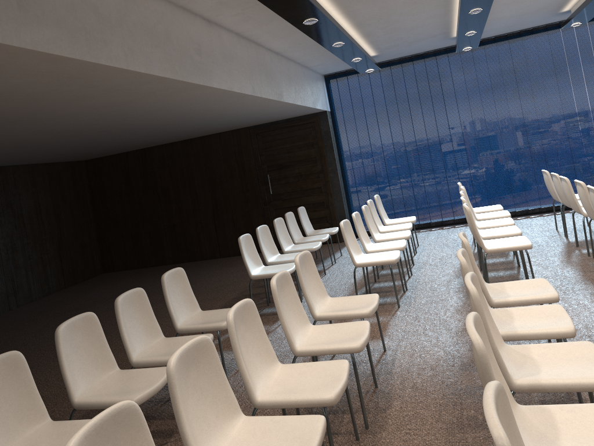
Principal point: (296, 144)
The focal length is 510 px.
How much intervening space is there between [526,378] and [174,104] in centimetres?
431

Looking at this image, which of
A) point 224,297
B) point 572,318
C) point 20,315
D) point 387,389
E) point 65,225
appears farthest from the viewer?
point 65,225

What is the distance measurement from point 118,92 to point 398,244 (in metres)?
3.52

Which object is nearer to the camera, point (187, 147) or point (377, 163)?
point (377, 163)

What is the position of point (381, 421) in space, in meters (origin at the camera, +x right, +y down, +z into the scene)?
(0.50, 1.65, 3.02)

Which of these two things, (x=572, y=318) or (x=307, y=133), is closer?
(x=572, y=318)

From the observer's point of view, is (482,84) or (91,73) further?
(482,84)

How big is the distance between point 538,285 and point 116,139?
6.44 m

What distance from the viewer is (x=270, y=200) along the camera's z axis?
9834mm

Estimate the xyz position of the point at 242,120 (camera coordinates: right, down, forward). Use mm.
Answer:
(-912, -401, 8544)

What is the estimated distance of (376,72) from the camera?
371 inches

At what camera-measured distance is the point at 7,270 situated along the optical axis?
28.4 ft

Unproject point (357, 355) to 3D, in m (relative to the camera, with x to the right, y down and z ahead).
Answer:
(0.48, 1.69, 4.07)

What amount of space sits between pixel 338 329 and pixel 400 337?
3.81ft

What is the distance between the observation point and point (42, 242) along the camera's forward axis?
9494 millimetres

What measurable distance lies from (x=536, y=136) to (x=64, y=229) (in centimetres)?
899

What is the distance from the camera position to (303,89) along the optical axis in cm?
813

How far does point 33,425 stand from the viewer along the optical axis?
8.69 ft

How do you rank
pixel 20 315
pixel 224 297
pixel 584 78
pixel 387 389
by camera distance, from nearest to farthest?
pixel 387 389, pixel 224 297, pixel 20 315, pixel 584 78

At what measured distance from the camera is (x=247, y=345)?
9.12 ft

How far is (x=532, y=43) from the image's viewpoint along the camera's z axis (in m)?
8.67

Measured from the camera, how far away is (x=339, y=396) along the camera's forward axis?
2.47m

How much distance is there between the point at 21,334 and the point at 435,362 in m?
5.69
